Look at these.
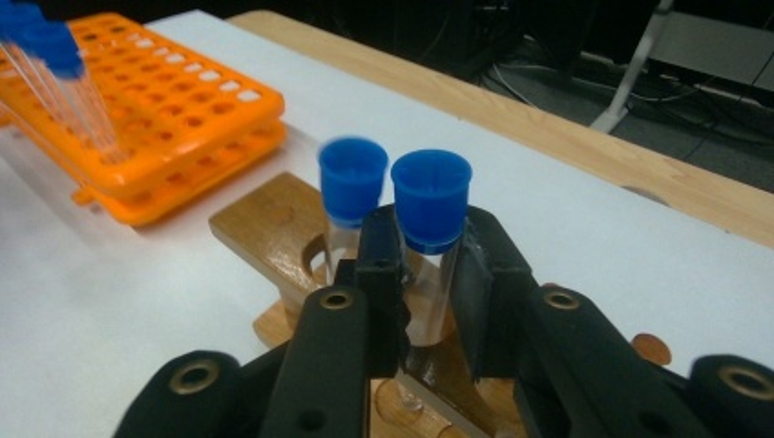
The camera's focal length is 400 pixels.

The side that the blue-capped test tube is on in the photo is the left.
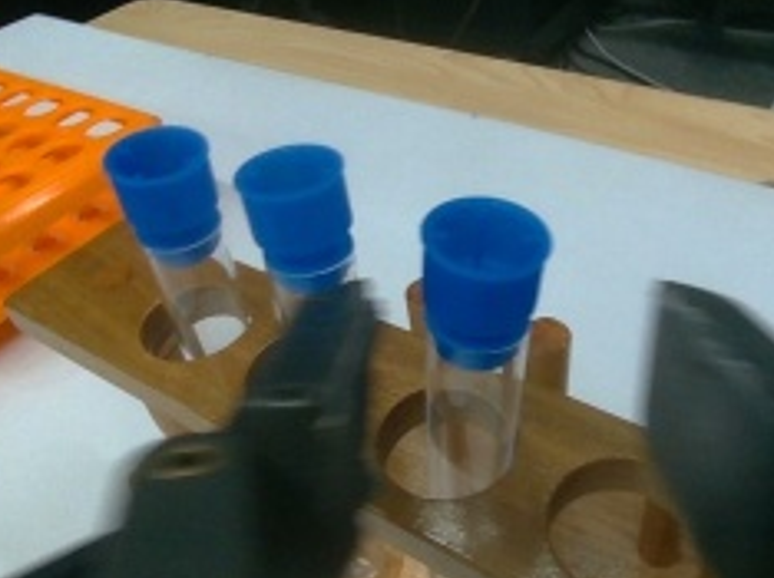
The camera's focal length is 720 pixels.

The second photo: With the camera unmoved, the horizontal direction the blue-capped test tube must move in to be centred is right.
